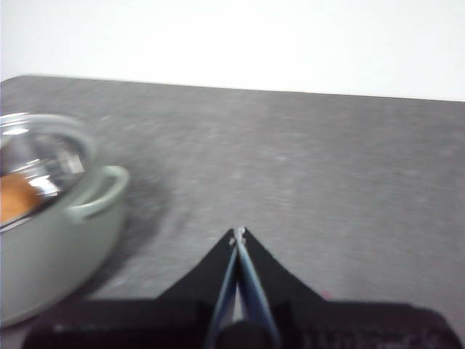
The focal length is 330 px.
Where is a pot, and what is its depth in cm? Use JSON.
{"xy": [51, 233], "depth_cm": 31.3}
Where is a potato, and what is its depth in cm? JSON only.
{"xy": [16, 198], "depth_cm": 36.7}
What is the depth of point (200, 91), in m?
0.814
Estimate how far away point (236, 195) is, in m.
0.503
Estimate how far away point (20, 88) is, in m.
0.885
